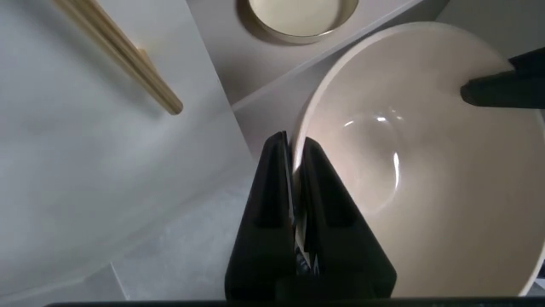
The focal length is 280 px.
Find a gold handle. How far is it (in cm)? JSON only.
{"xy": [125, 51], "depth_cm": 12.7}
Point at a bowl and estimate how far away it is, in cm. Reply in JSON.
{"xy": [438, 158], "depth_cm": 17.5}
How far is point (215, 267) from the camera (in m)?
0.719
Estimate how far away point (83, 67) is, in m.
0.152
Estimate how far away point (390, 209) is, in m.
0.178
